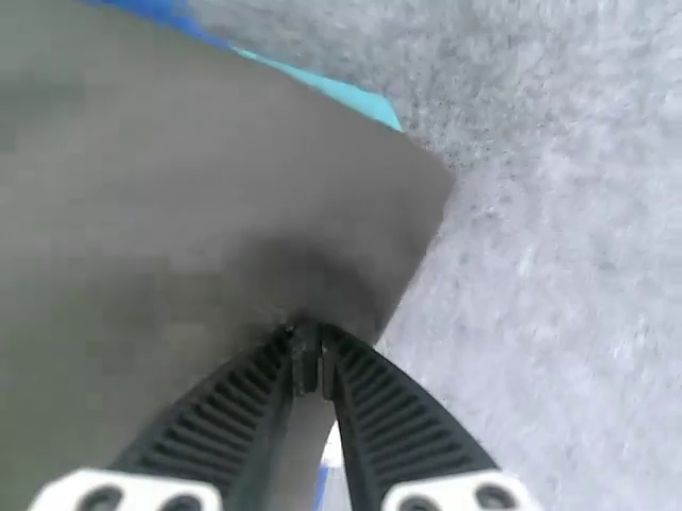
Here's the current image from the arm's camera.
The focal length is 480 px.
- Quick one: depth of the surface at (423, 327)?
A: 0.213 metres
B: 0.147 metres
- A
- The surface at (508, 236) or the surface at (220, 468), farther from camera?
A: the surface at (220, 468)
B: the surface at (508, 236)
- B
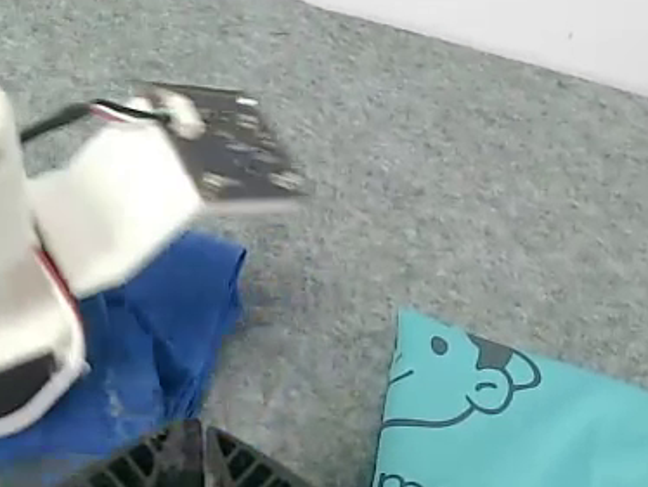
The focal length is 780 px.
- Quick one: depth of the surface at (532, 224)?
A: 0.816 metres
B: 0.490 metres
- B
- The surface at (338, 458) or the surface at (198, 9), farther from camera?
A: the surface at (338, 458)
B: the surface at (198, 9)
- B
